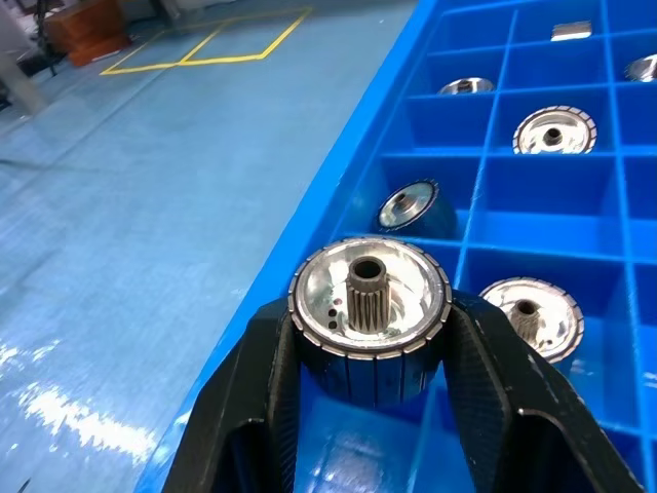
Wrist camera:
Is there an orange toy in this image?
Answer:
No
what is distance of the metal roller at [370, 303] to the camera
Use centimetres. Round it.
Answer:
9 centimetres
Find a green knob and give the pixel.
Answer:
Not in this picture
